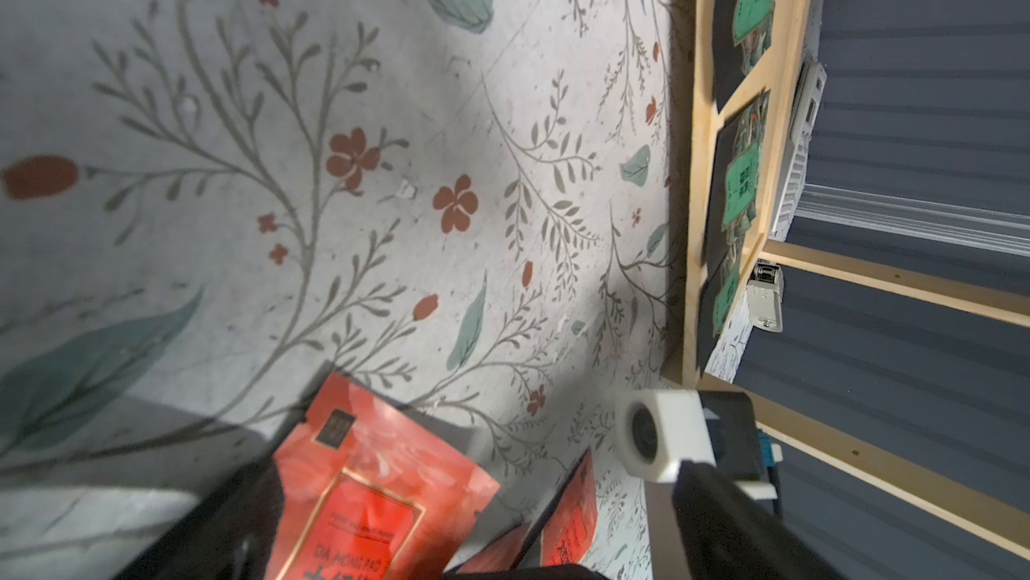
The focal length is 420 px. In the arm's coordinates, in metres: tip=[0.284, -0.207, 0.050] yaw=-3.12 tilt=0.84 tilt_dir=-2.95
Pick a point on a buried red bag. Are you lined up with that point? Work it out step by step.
Buried red bag: at (387, 497)
Where the gripper would land, going straight down: (382, 410)
Offset right in the image: about -0.002 m
Offset up in the image: about -0.027 m
Image right, in the arm's axes = (cos(yaw), sin(yaw)) = (cos(-3.12), sin(-3.12)) = (-1.000, -0.022)
Image up, in the arm's axes = (-sin(yaw), cos(yaw)) = (0.022, -1.000)
Move = offset right * image right + offset up * image up = -0.002 * (-1.000, -0.022) + (-0.027) * (0.022, -1.000) = (0.001, 0.027) m
Target = tip + move = (0.284, -0.207) + (0.001, 0.027) = (0.285, -0.180) m
Length of the move = sqrt(0.001^2 + 0.027^2) = 0.027 m
Lined up (within 0.02 m)? 0.027 >= 0.02, so no
